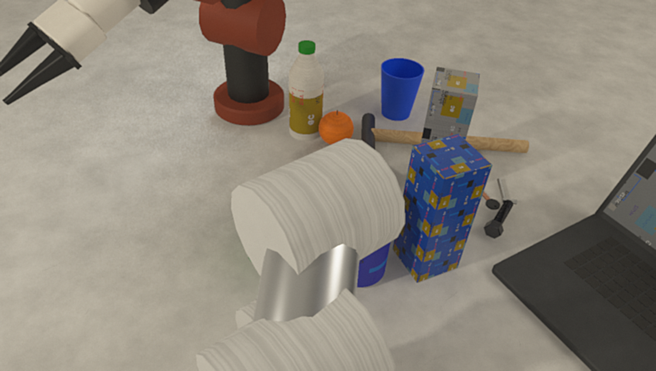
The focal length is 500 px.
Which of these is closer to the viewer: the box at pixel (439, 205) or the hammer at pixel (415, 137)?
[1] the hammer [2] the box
2
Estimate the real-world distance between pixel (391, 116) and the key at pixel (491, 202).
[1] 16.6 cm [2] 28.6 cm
2
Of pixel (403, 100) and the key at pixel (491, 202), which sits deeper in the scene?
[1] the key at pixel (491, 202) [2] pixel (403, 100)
2
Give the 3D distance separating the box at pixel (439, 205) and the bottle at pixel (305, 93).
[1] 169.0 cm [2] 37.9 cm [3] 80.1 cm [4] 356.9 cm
2
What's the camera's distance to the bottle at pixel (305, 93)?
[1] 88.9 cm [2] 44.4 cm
1
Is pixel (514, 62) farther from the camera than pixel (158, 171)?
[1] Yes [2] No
1
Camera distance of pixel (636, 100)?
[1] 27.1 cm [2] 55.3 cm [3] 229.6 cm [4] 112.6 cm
4
